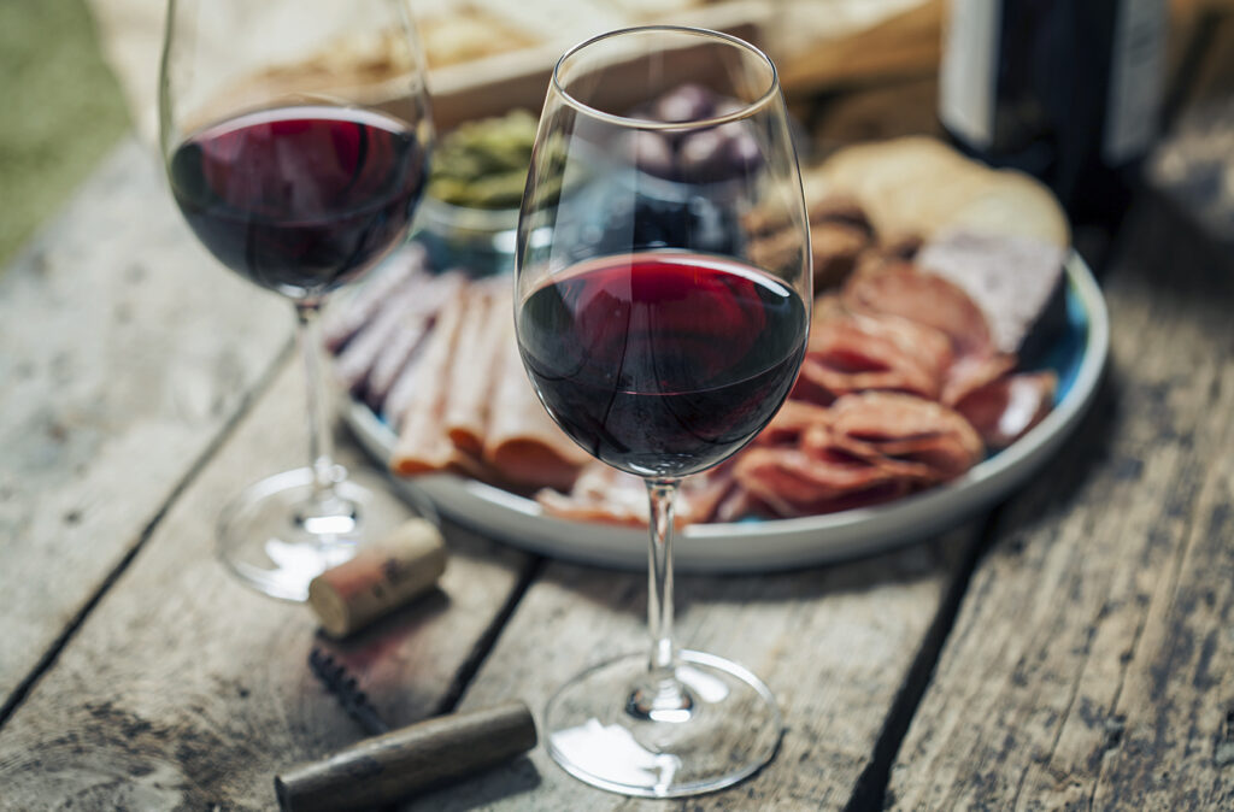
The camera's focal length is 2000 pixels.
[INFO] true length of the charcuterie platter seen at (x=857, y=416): 28.2 centimetres
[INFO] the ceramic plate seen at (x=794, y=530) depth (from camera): 69.0 centimetres
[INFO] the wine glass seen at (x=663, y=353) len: 22.0 centimetres
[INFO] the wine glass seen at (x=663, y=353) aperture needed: 8.0 centimetres
